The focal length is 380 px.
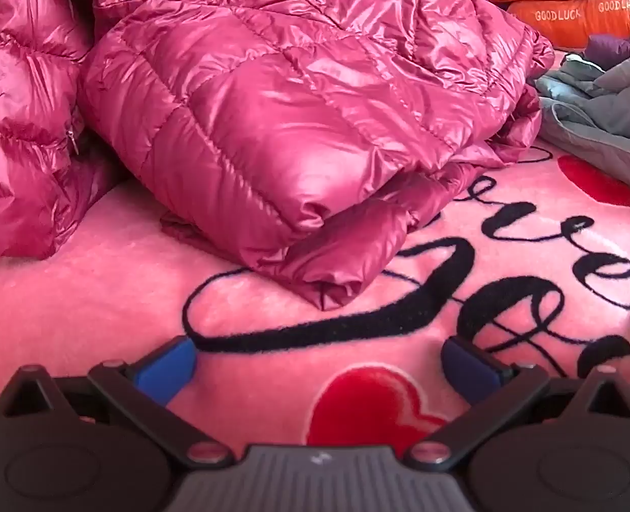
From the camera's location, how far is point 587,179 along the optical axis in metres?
0.225

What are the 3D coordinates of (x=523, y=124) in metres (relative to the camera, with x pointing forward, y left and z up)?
(0.241, -0.155, 0.099)

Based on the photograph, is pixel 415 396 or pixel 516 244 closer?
pixel 415 396

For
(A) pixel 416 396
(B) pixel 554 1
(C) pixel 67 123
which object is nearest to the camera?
(A) pixel 416 396

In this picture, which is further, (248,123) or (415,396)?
(248,123)

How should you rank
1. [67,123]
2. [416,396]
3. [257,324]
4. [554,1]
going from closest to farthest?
[416,396] → [257,324] → [67,123] → [554,1]

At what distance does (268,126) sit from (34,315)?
0.519 ft

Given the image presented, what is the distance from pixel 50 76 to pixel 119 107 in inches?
2.44

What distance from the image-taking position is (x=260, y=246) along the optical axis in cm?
16.6

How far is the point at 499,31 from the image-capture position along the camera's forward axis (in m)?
0.225

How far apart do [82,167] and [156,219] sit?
0.073 metres

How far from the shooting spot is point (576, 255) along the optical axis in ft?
0.548

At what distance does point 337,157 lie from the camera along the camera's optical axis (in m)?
0.158

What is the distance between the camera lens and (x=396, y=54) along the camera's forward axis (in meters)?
0.202

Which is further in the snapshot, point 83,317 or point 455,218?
point 455,218

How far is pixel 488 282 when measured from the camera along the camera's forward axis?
0.161 meters

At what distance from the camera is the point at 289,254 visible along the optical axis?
0.170 metres

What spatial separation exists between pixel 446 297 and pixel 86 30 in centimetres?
26.9

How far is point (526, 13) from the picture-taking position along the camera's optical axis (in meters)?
1.019

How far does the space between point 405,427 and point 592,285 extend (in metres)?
0.118

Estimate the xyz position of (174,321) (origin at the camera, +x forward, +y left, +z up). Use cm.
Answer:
(15.6, 6.1, -2.9)

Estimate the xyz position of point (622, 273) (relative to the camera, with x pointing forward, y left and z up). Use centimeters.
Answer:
(15.1, -16.0, -0.9)

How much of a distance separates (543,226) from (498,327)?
87 mm
